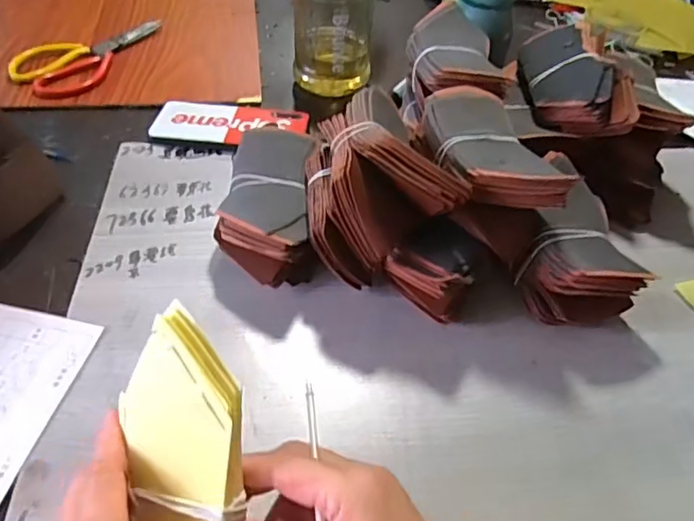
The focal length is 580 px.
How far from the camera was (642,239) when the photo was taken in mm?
557

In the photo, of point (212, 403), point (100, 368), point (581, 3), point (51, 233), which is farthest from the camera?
point (581, 3)

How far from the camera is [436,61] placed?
1.786 feet

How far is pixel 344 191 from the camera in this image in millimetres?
406

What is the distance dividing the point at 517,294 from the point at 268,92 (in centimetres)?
39.9

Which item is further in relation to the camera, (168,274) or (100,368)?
(168,274)

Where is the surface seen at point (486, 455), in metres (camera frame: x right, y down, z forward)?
(0.093, 0.130, 0.395)

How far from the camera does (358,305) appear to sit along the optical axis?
1.556 feet

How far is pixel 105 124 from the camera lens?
24.59 inches

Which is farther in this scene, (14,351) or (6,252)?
(6,252)

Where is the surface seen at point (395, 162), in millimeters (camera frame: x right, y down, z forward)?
(34, -69, 401)

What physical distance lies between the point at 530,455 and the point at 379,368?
0.118m

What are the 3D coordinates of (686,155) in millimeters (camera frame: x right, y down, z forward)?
(388, -121, 662)

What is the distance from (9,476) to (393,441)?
0.804ft

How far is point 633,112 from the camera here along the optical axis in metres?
0.513

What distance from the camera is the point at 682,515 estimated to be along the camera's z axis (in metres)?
0.380

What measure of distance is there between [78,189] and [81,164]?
0.037m

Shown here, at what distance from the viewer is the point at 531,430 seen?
1.336 ft

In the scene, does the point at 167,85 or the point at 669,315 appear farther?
the point at 167,85

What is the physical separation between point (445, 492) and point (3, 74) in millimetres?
652

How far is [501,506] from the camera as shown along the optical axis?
1.225 feet

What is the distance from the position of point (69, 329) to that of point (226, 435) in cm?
22.4

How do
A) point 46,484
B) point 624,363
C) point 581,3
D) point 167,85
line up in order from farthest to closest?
point 581,3
point 167,85
point 624,363
point 46,484
